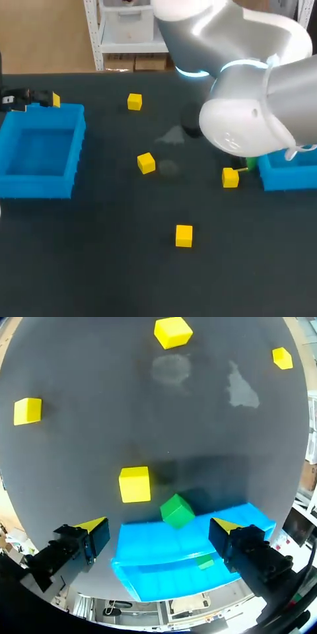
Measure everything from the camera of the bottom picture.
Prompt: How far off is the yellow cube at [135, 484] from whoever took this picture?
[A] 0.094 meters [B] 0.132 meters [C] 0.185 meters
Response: B

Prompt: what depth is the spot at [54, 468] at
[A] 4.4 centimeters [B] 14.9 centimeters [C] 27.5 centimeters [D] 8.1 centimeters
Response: B

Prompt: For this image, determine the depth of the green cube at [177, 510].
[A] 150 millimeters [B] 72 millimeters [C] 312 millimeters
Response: A

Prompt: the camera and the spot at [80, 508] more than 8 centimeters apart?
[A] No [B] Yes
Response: B

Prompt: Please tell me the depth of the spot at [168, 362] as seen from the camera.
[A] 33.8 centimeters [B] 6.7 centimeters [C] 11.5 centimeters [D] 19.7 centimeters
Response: C

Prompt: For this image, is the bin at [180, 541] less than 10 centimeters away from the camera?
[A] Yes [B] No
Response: B

